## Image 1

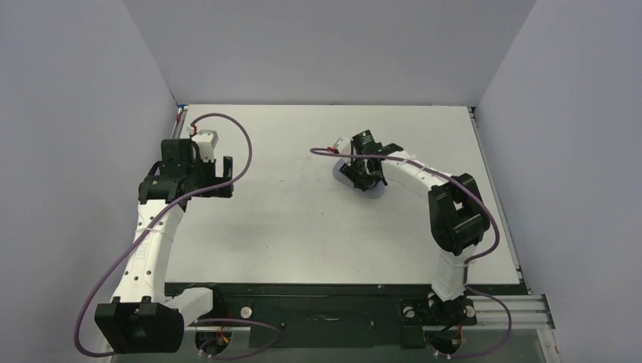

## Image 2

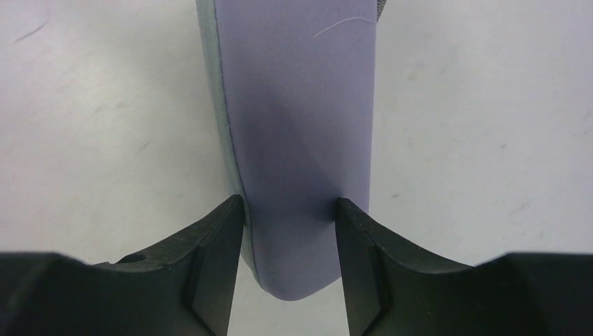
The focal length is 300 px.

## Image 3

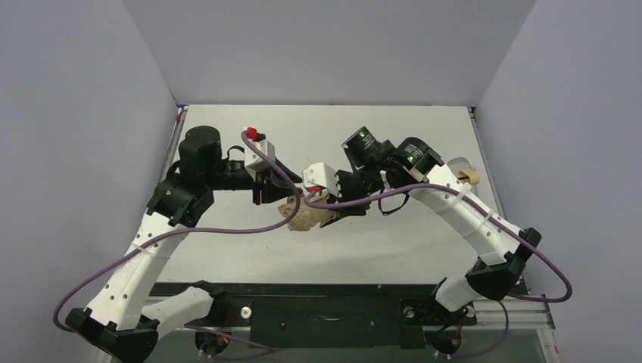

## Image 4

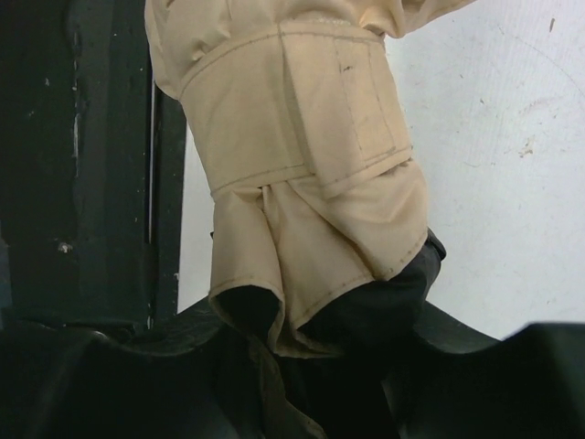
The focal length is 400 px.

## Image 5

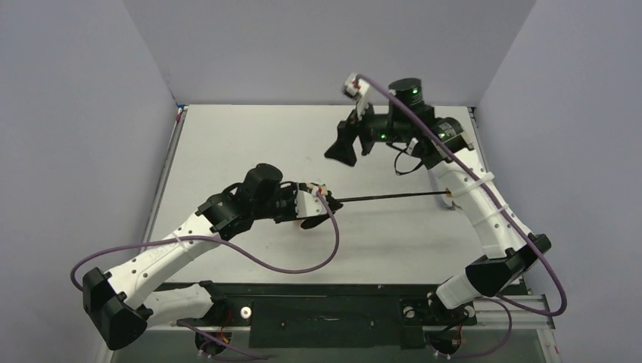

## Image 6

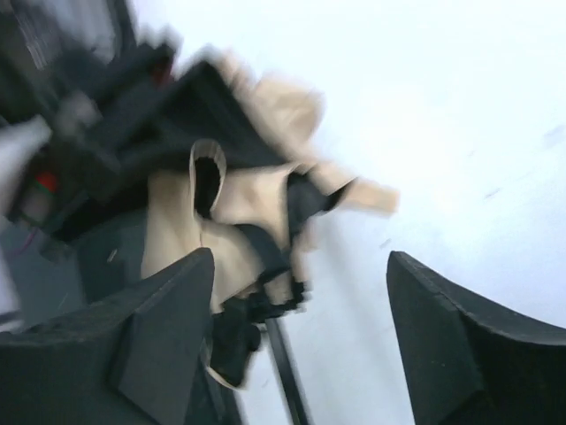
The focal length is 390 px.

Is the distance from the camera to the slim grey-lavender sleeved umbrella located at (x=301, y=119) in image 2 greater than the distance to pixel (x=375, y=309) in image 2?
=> yep
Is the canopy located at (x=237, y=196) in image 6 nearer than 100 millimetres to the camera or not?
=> nope
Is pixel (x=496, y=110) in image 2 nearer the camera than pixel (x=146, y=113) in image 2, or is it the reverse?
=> Pixel (x=146, y=113) in image 2.
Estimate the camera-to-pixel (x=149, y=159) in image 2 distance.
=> 171 millimetres or so.
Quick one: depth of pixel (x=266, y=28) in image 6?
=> About 525 millimetres from the camera.
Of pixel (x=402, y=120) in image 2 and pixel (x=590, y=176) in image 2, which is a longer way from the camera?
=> It would be pixel (x=590, y=176) in image 2.
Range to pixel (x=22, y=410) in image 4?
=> Pixel (x=22, y=410) in image 4 sits about 32 millimetres away.
